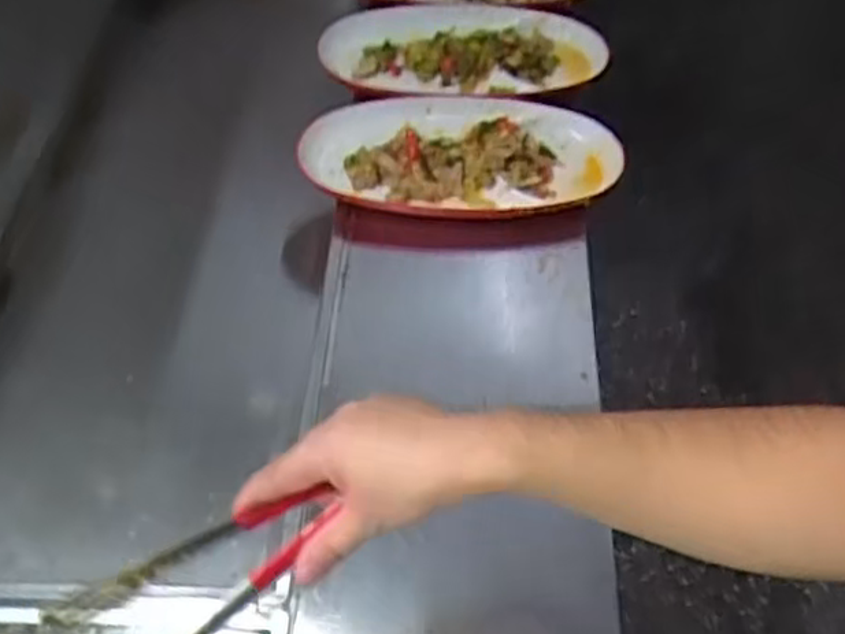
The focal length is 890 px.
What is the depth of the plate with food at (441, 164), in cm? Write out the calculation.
Edge pixels: (296, 156), (625, 156)
Real size ~ 35.0 cm
Apparent size = 625 - 296 = 329 px
Distance from the camera = focal length * real size / apparent size = 890 * 35.0 / 329 = 94.7 cm
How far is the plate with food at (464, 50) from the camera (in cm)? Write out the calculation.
Edge pixels: (316, 49), (610, 52)
Real size ~ 34.0 cm
Apparent size = sqrt((610 - 316)**2 + (52 - 49)**2) = 294 px
Distance from the camera = focal length * real size / apparent size = 890 * 34.0 / 294 = 102.9 cm
